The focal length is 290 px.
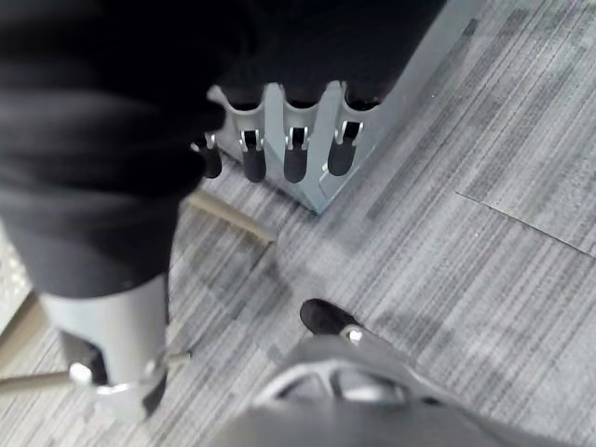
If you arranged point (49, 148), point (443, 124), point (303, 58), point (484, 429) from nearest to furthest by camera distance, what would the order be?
point (49, 148) → point (303, 58) → point (484, 429) → point (443, 124)

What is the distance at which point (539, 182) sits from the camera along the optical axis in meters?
0.482

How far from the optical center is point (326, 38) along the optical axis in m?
0.065

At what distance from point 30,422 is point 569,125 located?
1289mm

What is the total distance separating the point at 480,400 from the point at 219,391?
444 millimetres

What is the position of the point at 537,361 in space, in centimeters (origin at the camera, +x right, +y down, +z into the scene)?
(36.2, 18.0, 42.9)

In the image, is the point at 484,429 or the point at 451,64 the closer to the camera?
the point at 484,429

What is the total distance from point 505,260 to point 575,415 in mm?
230

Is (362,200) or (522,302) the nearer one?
(522,302)

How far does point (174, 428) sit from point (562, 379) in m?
0.660

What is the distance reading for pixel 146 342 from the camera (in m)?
0.081

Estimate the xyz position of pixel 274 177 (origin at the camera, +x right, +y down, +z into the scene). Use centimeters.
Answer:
(-3.3, -11.9, 55.5)

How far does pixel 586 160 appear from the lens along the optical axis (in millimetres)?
466

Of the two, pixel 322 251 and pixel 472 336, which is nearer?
pixel 472 336

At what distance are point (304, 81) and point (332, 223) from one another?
0.507 metres

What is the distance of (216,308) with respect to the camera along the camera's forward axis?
0.613 m

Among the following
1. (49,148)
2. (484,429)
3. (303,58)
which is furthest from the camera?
(484,429)

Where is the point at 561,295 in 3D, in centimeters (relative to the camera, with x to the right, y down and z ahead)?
(40.5, 8.4, 43.8)

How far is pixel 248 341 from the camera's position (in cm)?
57.1

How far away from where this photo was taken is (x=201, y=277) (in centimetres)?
64.7

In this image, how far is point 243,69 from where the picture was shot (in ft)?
0.217

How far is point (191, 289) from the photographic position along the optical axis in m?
0.647

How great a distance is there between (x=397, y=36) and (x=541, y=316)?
1.764 ft
